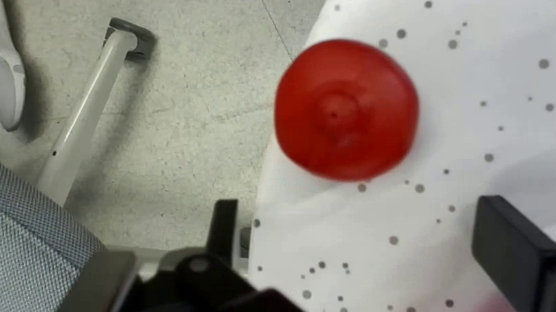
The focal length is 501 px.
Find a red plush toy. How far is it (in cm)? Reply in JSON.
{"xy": [346, 110], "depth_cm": 14.0}
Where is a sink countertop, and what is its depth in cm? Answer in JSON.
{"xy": [420, 8], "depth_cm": 16.2}
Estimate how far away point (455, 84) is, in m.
0.163
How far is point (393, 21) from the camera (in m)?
0.165
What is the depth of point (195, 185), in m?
0.758
